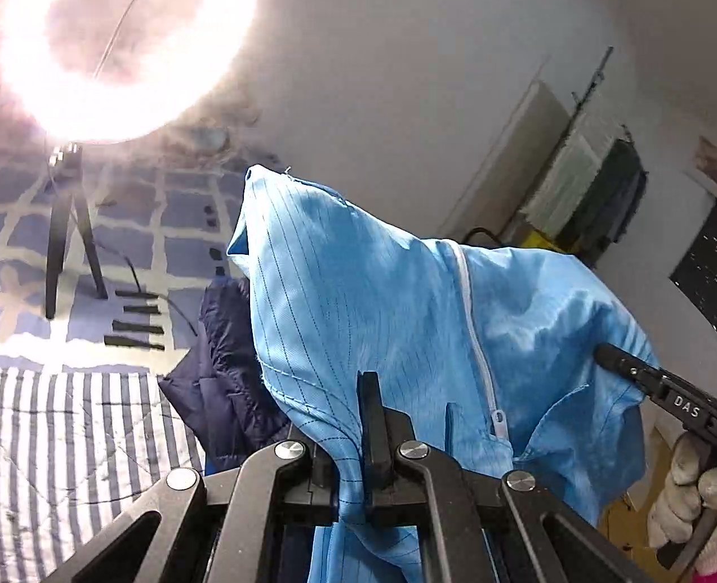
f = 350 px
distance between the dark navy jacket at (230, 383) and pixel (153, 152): 0.751 m
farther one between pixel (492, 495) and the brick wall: brick wall not found
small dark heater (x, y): not visible
